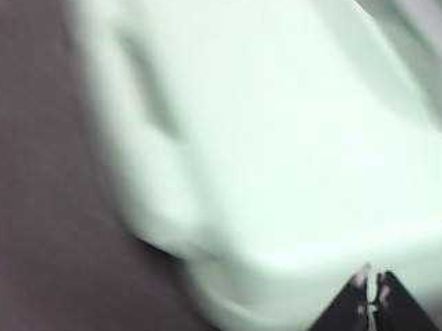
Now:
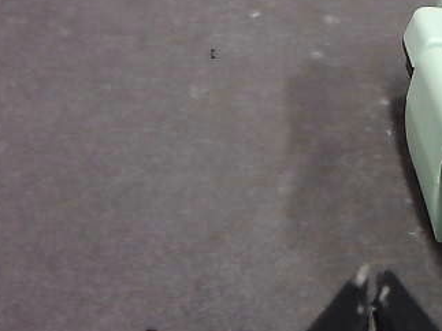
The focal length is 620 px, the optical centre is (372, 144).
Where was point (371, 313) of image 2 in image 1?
on the gripper
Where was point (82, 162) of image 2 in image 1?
out of view
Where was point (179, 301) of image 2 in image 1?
out of view
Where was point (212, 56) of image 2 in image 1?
out of view
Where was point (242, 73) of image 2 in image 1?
out of view
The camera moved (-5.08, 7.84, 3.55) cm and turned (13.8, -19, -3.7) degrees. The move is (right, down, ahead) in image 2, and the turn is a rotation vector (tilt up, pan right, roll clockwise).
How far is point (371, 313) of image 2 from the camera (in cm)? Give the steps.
Match in image 1: it moves with the camera, so can't triangulate
Depth by eye ≈ 10.3 cm
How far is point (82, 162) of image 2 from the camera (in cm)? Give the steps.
Match in image 1: out of view, so can't triangulate
Depth by eye ≈ 32.3 cm
